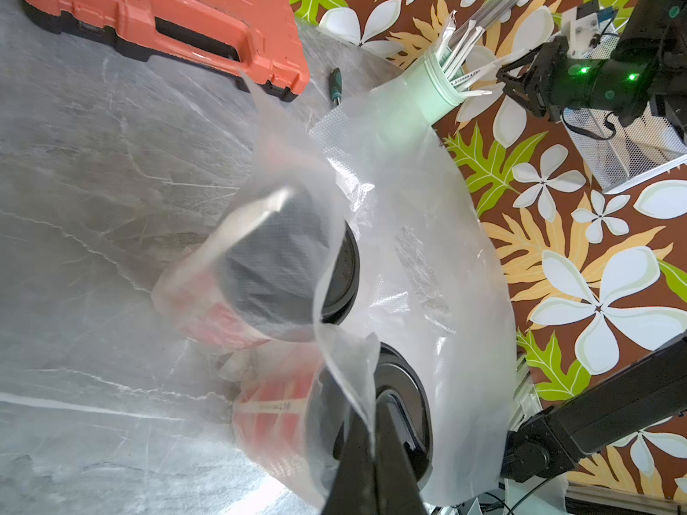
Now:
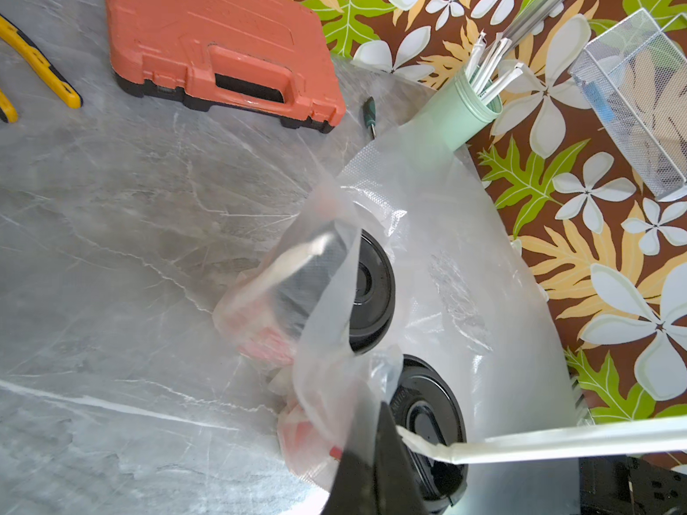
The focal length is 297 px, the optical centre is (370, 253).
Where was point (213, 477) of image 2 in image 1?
[154, 472]
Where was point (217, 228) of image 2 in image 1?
[159, 197]
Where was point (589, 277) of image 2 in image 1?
[540, 263]
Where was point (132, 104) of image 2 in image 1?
[46, 41]
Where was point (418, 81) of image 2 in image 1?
[386, 58]
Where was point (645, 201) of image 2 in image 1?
[593, 193]
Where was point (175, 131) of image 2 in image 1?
[105, 81]
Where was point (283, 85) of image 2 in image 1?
[238, 41]
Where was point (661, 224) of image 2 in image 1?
[605, 215]
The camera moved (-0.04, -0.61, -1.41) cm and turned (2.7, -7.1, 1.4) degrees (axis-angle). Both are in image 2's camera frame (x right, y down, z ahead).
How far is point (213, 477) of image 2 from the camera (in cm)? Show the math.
Match in image 1: (154, 472)
Lens distortion: small, but non-square pixels can throw off triangulation
Estimated depth ≈ 25.6 cm
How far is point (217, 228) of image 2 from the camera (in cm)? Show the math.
Match in image 1: (159, 197)
Lens distortion: small
Corrected for the turn = (159, 197) rotated by (-2.7, 7.1, -1.4) degrees = (210, 219)
Disparity in y = 219 - 228 = -9 px, too small to triangulate
Estimated depth ≈ 32.9 cm
